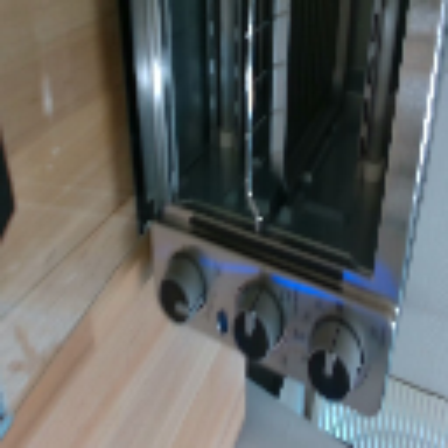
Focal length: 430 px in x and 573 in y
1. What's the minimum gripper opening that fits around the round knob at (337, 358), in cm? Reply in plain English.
From the image, the width of the round knob at (337, 358) is estimated at 3.4 cm.
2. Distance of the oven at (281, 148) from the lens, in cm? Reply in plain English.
The estimated depth of the oven at (281, 148) from the camera is 34.5 cm.
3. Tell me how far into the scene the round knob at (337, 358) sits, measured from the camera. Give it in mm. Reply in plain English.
The distance from the camera to the round knob at (337, 358) is 288 mm.
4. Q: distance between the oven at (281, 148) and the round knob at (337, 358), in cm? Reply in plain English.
The estimated distance from the round knob at (337, 358) to the oven at (281, 148) is 12.9 cm.
